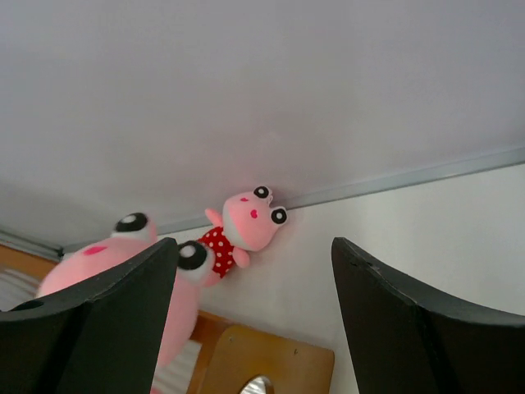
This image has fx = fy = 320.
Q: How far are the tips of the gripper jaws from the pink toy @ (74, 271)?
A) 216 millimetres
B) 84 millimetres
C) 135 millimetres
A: C
